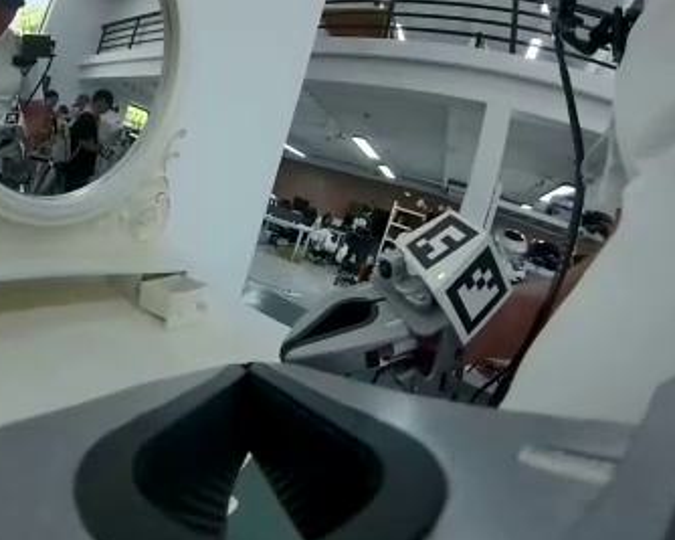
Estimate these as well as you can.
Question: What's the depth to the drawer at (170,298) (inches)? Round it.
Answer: 23 inches.

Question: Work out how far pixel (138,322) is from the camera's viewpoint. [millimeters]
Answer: 557 millimeters.

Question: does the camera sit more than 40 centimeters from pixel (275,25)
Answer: Yes.

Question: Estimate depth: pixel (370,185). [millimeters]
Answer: 6422 millimeters.

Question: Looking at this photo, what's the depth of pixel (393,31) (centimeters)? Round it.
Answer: 360 centimeters.

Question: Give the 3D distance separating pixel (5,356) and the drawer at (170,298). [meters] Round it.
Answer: 0.34 meters.

